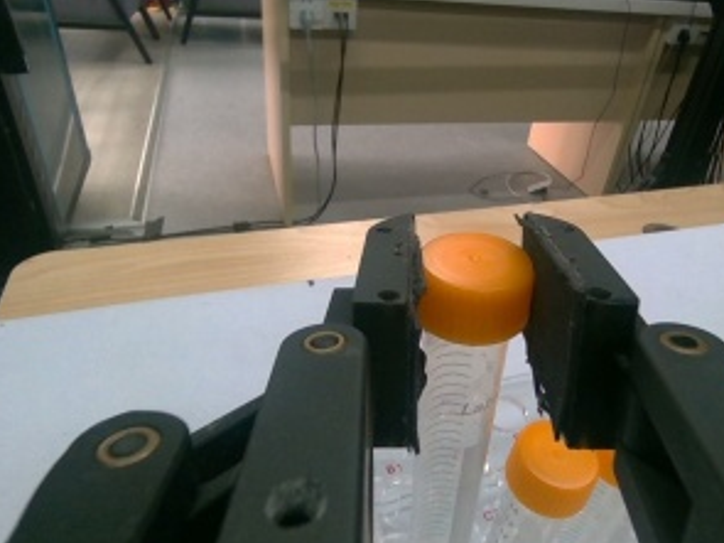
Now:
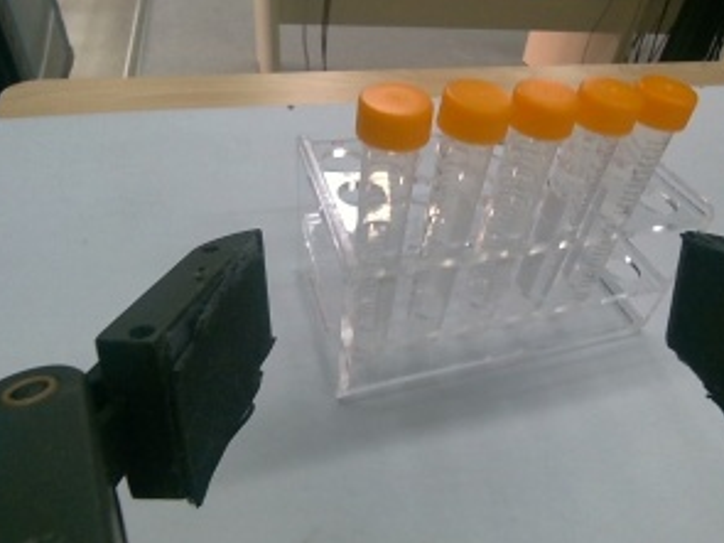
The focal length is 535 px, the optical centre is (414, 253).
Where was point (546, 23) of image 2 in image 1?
[549, 115]
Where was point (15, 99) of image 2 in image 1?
[25, 280]
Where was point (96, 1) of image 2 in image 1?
[115, 100]
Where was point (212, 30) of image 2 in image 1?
[224, 125]
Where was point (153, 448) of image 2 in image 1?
on the gripper
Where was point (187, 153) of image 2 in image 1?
[204, 355]
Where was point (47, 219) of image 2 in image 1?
[49, 464]
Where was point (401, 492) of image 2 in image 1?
out of view
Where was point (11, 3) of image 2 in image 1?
[33, 119]
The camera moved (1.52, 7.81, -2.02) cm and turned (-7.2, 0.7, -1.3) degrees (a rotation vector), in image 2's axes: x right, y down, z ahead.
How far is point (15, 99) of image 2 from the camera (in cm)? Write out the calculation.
Match in image 1: (25, 280)
Lens distortion: small
Corrected for the turn = (25, 280) rotated by (7.2, -0.7, 1.3) degrees = (14, 204)
Parallax in y = 204 − 99 = 105 px
Pixels from centre = 204 − 253 = -49 px
Depth = (focal length × move down − pixels from centre × move ahead) / parallax = (535 × 7.81 − (-49) × (-2.02)) / 105 = (4178.35 − 98.98) / 105 = 4079.37 / 105 = 38.9 cm
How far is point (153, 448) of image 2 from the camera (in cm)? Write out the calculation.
Match in image 1: it moves with the camera, so can't triangulate
Depth ≈ 6.6 cm
